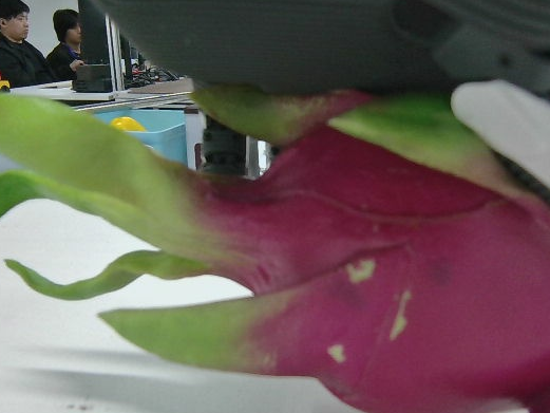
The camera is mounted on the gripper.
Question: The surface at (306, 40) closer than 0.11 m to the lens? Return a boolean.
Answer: true

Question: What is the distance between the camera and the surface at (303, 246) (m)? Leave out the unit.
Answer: 0.106

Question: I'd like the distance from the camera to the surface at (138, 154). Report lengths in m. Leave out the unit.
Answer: 0.111

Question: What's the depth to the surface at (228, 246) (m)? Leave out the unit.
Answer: 0.111

